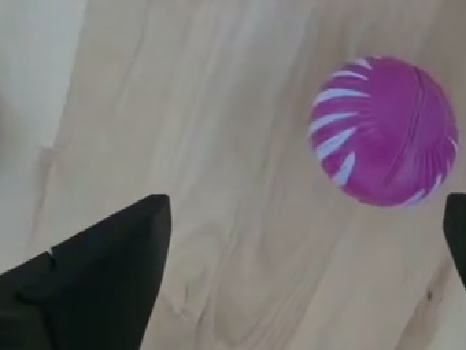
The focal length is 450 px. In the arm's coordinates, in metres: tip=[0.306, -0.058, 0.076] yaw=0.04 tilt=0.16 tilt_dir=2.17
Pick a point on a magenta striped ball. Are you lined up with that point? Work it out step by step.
Magenta striped ball: pixel (384, 135)
Spot straight below the gripper: (311, 164)
Error right in the picture ≈ 0.023 m
Error up in the picture ≈ 0.012 m
Picture right, in the arm's axes = (cos(yaw), sin(yaw)) = (cos(0.04), sin(0.04)) = (0.999, 0.040)
Picture up, in the arm's axes = (-sin(yaw), cos(yaw)) = (-0.040, 0.999)
Move = error right · picture right + error up · picture up = 0.023 · (0.999, 0.040) + 0.012 · (-0.040, 0.999) = (0.022, 0.013) m
Goal = tip + move = (0.306, -0.058) + (0.022, 0.013) = (0.328, -0.045) m
Distance to move = √(0.022² + 0.013²) = 0.026 m
Lined up (within 0.02 m)? 0.026 ≥ 0.02, so no
